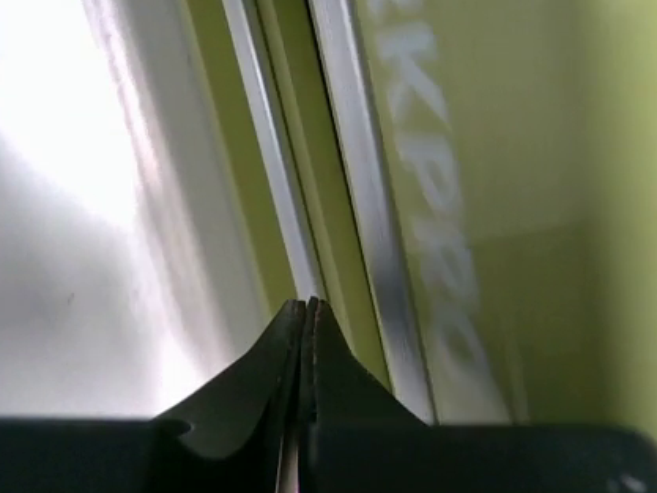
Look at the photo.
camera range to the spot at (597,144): 70 millimeters.
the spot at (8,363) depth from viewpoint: 233 millimeters.
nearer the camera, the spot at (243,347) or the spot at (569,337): The spot at (569,337).
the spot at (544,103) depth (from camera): 75 millimeters.
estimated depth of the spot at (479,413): 114 millimeters.
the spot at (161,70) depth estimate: 236 millimeters.
